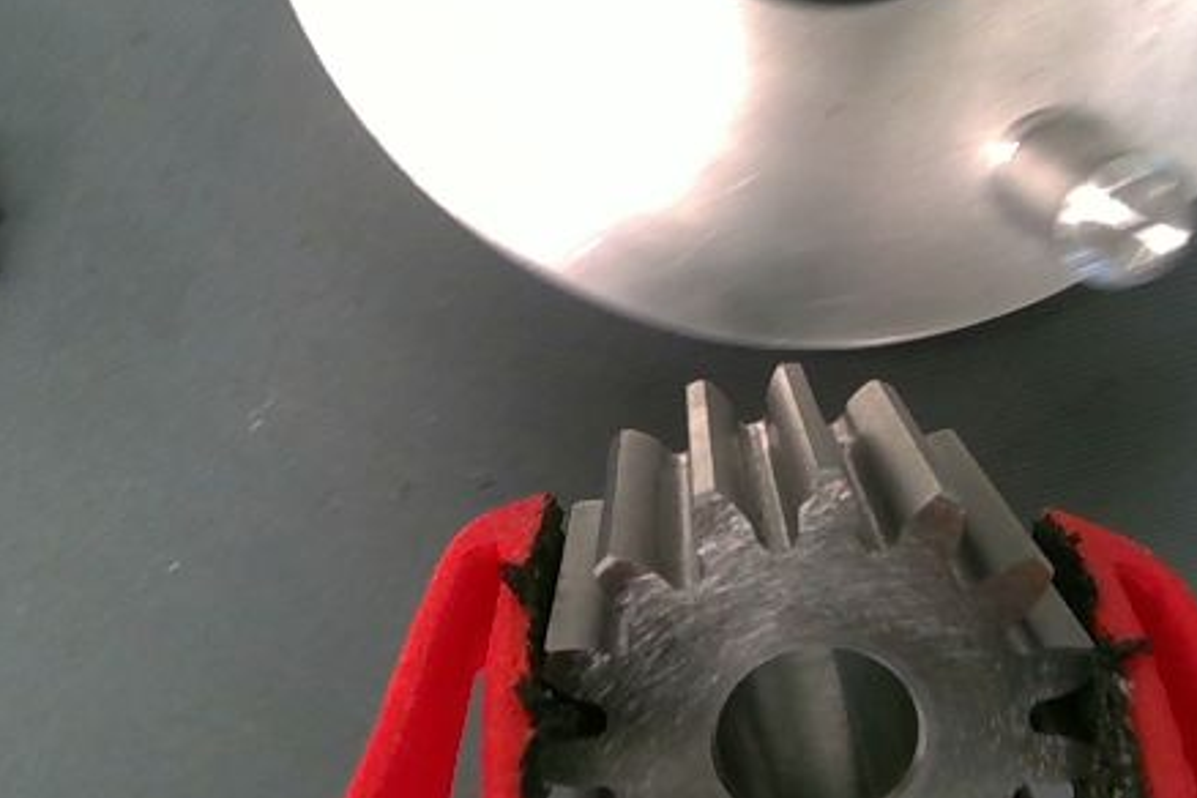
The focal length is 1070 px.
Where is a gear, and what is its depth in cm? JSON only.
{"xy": [815, 629], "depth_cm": 7.7}
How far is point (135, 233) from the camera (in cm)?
13.6
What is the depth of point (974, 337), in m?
0.14
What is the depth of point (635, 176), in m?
0.13
